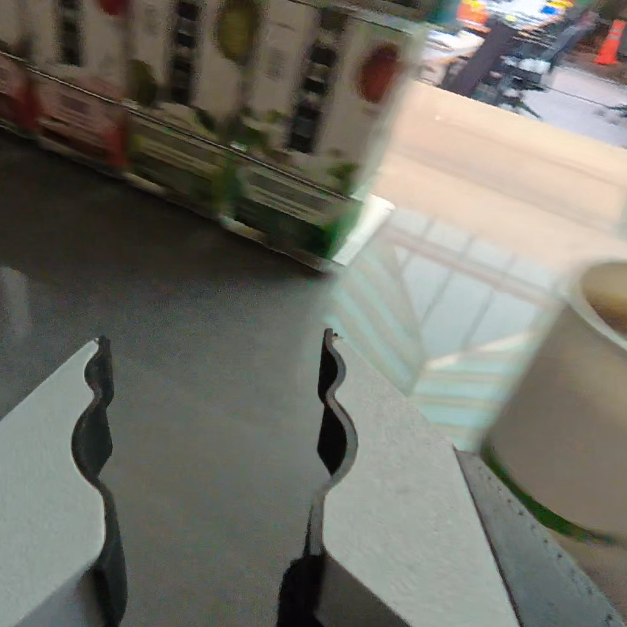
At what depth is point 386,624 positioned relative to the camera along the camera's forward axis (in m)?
0.062

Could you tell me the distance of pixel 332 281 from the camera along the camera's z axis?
1.228ft

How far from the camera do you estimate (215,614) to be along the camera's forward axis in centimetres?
16.0

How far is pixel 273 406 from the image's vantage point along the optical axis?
0.254 m

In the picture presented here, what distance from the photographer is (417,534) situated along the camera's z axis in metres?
0.075

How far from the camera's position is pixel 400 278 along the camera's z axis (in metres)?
0.406

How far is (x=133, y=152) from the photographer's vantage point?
0.387 metres

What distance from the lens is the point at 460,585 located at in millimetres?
68

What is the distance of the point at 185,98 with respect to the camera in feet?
1.158
